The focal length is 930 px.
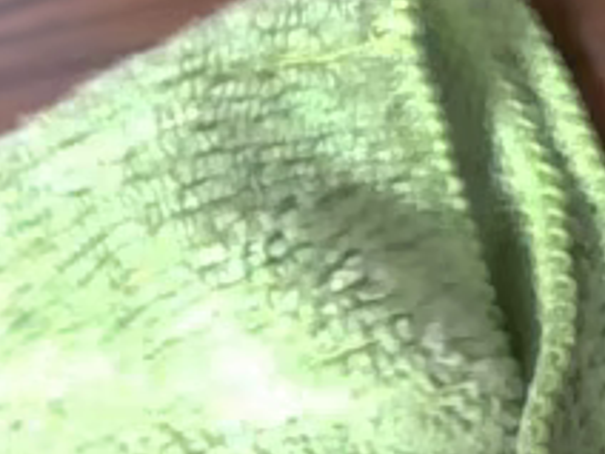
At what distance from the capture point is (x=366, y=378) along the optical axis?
0.356ft

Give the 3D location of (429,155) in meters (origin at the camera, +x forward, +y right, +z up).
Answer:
(0.113, 0.016, 0.009)

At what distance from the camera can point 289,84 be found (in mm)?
126

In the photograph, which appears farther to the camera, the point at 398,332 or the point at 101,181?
the point at 101,181

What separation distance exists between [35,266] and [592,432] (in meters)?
0.084

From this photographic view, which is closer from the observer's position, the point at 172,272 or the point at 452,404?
the point at 452,404

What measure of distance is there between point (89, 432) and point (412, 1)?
0.241 ft

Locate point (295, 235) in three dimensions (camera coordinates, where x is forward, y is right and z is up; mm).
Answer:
(118, 0, -1)

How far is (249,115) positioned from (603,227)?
0.168 feet

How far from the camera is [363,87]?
119 millimetres

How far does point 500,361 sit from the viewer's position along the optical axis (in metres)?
0.102

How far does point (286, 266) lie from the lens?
0.117 meters

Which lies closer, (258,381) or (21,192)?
(258,381)

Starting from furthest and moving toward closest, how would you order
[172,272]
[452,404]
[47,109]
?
1. [47,109]
2. [172,272]
3. [452,404]

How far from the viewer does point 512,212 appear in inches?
4.22

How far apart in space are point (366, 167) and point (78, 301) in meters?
0.046

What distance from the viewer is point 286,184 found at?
12.2 centimetres

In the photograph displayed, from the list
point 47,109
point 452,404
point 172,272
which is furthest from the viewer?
point 47,109

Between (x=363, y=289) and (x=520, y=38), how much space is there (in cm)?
3.6

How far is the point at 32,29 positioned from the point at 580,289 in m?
0.109

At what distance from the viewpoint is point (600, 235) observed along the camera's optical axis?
10.0cm

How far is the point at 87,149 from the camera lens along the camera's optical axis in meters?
0.142

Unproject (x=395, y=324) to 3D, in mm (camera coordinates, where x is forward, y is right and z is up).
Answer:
(107, 11, -11)
